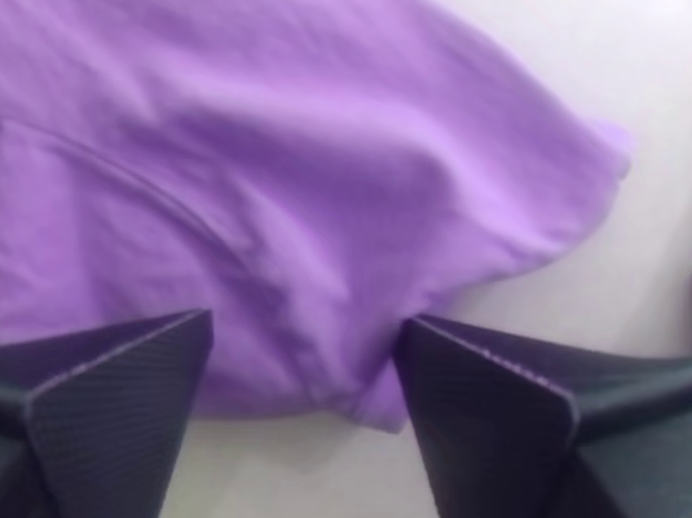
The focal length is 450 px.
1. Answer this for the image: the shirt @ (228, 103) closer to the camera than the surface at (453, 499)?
No
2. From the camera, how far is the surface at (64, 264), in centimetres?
About 11.7 centimetres
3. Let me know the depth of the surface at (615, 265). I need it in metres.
About 0.147 metres
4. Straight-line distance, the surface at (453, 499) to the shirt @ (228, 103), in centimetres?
About 11.0 centimetres
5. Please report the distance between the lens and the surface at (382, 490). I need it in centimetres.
About 16.5 centimetres
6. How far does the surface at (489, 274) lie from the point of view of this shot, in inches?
About 4.6 inches
